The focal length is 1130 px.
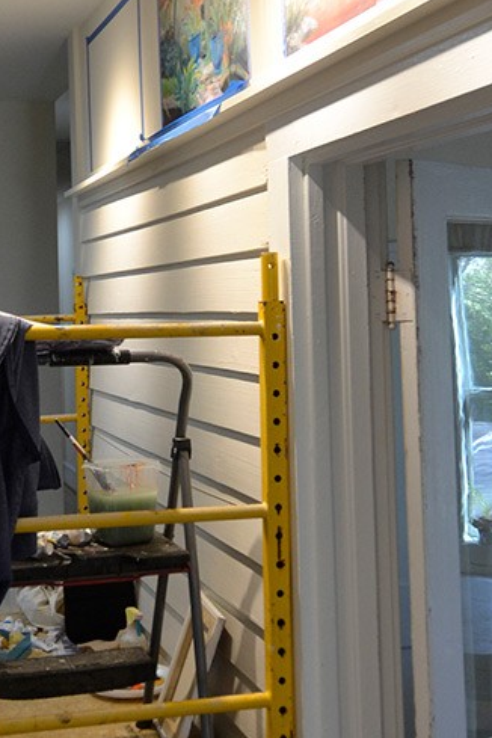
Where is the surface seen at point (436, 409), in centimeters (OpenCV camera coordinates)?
(37, 8, 221)

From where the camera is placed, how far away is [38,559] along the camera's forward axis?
82.0 inches

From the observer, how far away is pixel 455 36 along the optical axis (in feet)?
5.37

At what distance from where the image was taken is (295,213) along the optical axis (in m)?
2.21

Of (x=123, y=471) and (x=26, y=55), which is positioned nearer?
(x=123, y=471)

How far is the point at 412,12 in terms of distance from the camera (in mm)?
1668

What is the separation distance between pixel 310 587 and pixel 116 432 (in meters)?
1.67

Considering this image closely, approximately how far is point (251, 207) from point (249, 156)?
0.11m

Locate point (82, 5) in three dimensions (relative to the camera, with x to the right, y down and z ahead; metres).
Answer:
(-0.57, -1.27, 3.89)

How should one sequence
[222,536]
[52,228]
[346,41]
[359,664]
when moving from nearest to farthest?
[346,41], [359,664], [222,536], [52,228]

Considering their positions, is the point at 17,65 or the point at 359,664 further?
the point at 17,65

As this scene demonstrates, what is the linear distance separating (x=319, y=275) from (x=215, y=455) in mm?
692

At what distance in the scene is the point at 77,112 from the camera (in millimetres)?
4254

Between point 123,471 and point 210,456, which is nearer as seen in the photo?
point 123,471

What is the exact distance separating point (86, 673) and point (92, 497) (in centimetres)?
34

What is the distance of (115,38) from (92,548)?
2.03 meters

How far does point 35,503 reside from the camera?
2045 mm

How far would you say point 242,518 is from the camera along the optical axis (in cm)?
217

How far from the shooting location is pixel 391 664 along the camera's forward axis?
7.35 feet

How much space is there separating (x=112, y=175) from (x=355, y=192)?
5.23ft

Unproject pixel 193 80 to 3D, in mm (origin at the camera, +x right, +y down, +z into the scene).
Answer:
(-132, -727, 2823)

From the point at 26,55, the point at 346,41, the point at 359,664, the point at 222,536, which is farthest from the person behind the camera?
the point at 26,55

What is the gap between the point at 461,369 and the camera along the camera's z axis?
2273mm
